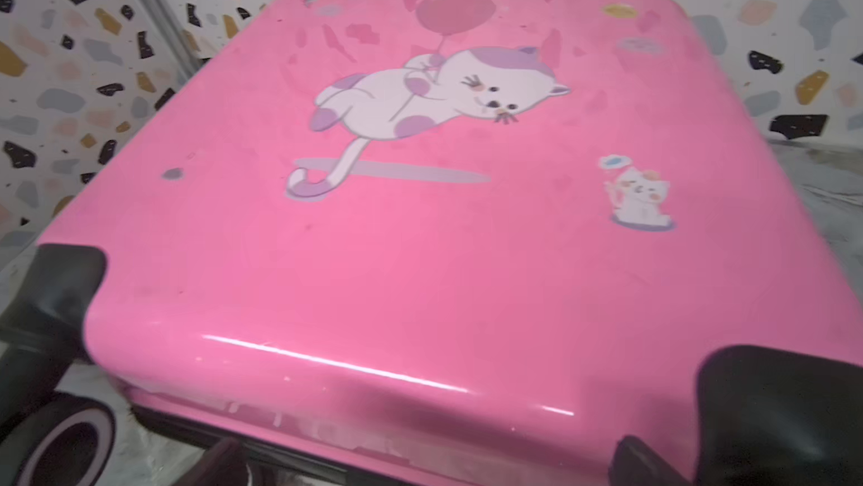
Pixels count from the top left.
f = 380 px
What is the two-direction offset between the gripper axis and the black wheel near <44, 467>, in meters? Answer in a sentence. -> The alignment correction needed for the black wheel near <44, 467> in the gripper's own frame is 0.175m to the left and 0.072m down.
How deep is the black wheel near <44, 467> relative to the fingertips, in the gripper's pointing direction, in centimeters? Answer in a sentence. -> The approach depth from the fingertips to the black wheel near <44, 467> is about 4.5cm.
